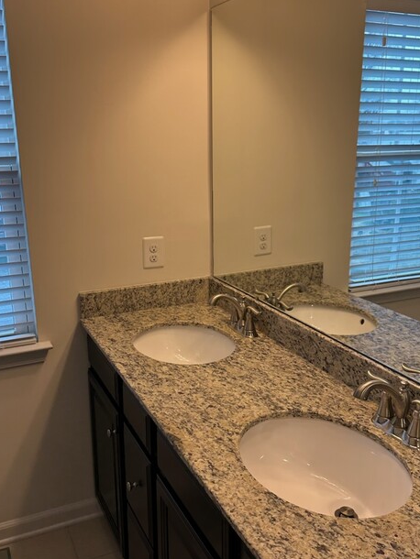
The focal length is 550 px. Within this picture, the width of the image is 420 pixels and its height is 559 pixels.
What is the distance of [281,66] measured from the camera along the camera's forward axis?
6.15 feet

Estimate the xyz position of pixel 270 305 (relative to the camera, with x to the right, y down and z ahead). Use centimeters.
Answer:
(22, 9, 198)

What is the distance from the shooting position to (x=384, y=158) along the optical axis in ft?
4.68

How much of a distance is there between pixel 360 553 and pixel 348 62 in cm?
123

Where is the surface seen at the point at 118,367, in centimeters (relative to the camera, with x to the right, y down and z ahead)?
(-28, 27, 167)

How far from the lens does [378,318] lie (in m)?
1.50

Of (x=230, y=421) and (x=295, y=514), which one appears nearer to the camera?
(x=295, y=514)

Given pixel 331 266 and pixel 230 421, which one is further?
pixel 331 266

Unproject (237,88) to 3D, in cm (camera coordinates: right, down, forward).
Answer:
(10, -71, 204)

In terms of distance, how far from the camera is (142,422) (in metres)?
1.57

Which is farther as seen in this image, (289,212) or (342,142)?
(289,212)

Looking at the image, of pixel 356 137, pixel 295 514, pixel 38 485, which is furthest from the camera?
pixel 38 485

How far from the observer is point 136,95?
6.57 ft

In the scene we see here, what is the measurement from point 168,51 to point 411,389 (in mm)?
1463

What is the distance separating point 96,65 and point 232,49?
504 millimetres

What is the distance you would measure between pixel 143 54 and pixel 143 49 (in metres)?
0.02

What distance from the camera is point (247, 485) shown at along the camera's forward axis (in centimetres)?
111

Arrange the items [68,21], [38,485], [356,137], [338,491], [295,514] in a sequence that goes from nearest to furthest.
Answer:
[295,514] < [338,491] < [356,137] < [68,21] < [38,485]

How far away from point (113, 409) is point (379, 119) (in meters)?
1.23

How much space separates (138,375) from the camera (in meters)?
1.61

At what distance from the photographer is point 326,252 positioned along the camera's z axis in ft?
5.68

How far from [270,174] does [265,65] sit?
1.25 ft

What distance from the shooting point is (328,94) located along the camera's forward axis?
1.64 m
